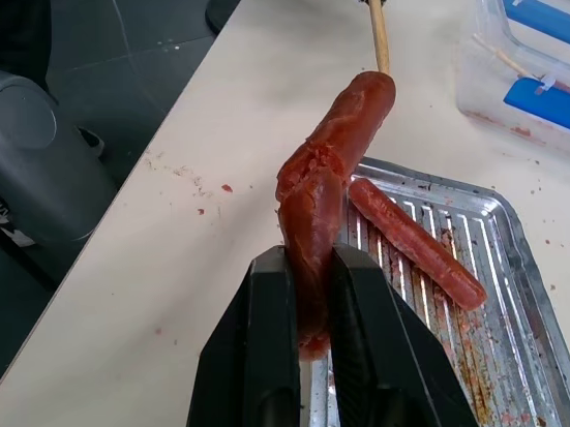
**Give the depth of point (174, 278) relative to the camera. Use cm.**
18.5 centimetres

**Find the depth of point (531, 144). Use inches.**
13.6 inches

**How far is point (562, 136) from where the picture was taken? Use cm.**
32.1 centimetres

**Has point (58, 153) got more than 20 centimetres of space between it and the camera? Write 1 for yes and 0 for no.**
1

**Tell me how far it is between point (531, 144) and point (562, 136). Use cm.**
2.6 centimetres

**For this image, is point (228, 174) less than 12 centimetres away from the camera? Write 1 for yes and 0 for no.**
0

